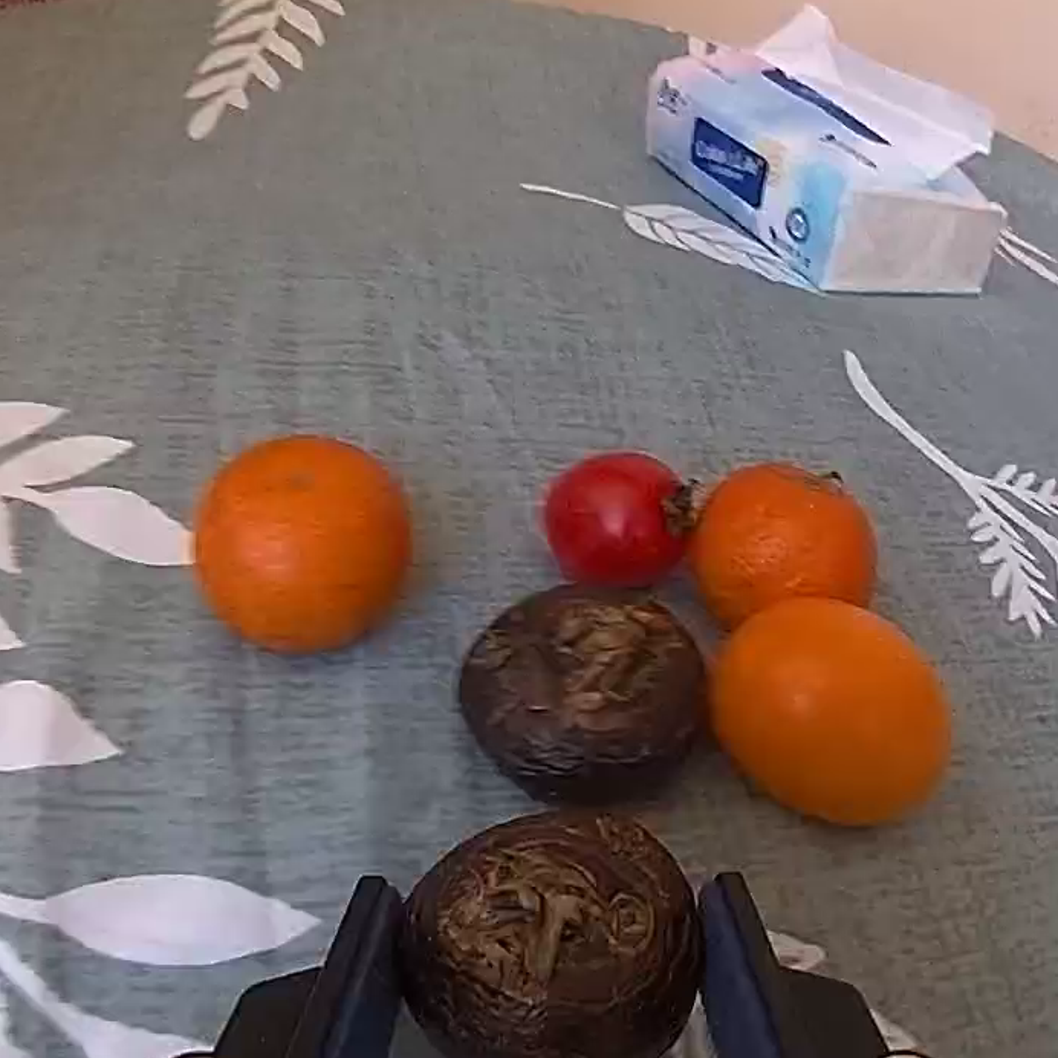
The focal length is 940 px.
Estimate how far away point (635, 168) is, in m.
0.34
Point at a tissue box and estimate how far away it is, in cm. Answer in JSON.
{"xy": [751, 138], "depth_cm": 29.3}
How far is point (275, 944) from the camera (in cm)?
13.2
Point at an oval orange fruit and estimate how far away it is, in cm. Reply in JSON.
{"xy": [300, 531], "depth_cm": 14.9}
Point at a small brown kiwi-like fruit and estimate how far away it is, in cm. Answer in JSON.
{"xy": [546, 945], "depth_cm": 10.6}
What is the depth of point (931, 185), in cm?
27.8
